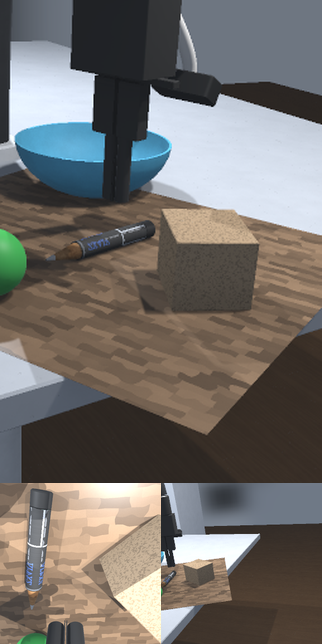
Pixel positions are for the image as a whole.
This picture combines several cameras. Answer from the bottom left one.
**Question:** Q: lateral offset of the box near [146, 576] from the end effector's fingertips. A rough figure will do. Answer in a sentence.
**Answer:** The off-center distance of the box near [146, 576] from the gripper centerline is 5 centimeters right.

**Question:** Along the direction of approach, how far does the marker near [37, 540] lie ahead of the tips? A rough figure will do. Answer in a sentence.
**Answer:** Depth-wise, along the approach, the marker near [37, 540] lies in front of the fingers by 5 centimeters.

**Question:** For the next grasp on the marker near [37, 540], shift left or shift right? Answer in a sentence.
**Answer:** The marker near [37, 540] is positioned to the gripper's left.

